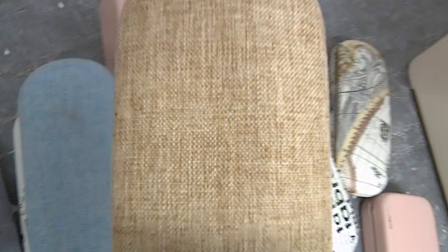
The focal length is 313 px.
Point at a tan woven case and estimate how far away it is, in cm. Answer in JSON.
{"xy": [222, 154], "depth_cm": 8.0}
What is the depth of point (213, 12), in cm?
8.3
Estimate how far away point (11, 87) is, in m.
0.24
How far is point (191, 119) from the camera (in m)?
0.08
